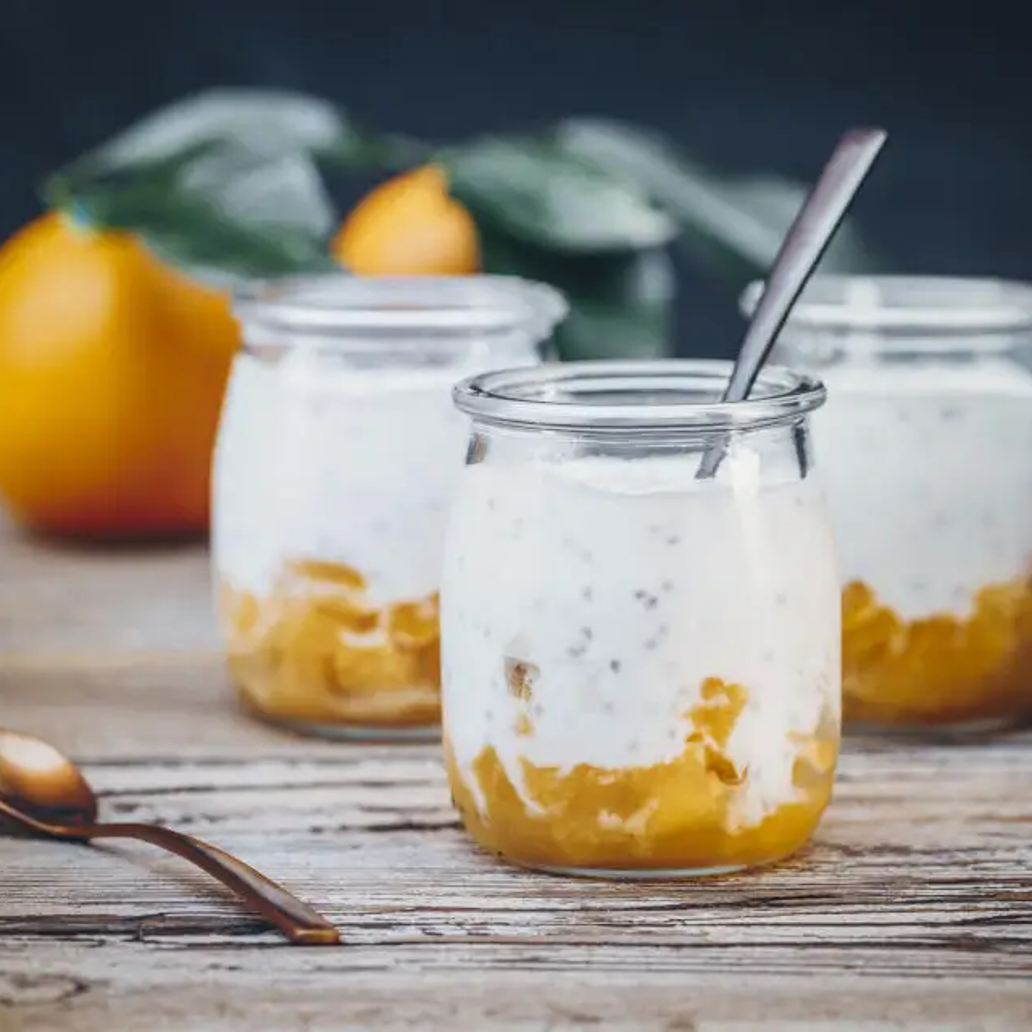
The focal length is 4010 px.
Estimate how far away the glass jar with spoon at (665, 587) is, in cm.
59.6
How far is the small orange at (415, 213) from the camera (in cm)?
81.2
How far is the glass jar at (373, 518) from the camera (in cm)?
66.2
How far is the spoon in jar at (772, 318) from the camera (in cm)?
61.3
